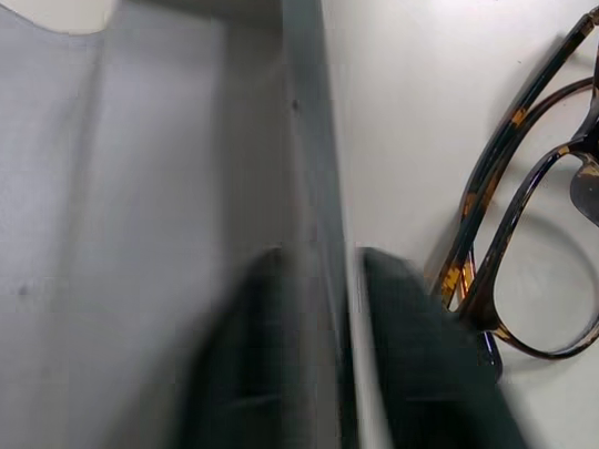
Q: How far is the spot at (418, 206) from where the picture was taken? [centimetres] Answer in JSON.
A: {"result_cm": 13.2}
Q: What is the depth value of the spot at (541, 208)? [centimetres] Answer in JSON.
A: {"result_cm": 13.5}
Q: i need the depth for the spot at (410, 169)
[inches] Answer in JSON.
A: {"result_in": 5.4}
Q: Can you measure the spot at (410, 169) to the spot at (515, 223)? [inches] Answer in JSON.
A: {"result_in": 1.3}
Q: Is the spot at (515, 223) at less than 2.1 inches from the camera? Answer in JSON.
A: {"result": false}
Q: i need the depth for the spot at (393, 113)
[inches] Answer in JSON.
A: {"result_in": 5.7}
